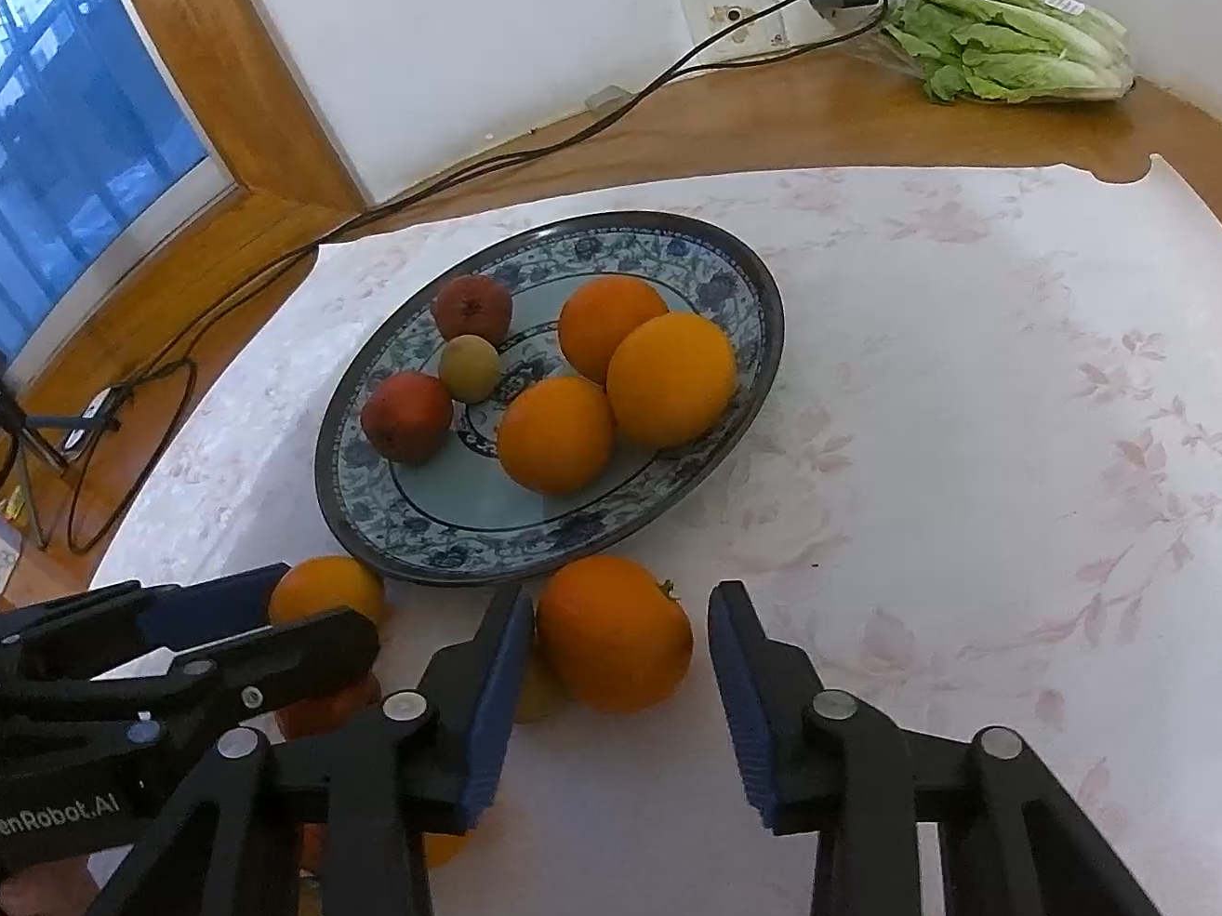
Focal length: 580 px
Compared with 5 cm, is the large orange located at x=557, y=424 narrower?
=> Yep
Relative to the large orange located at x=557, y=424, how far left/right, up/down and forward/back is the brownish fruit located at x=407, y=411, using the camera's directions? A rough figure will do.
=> Left 5 cm, up 1 cm, forward 3 cm
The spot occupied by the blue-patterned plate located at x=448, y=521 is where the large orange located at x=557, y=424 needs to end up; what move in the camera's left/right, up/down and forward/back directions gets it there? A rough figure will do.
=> Left 4 cm, down 3 cm, forward 3 cm
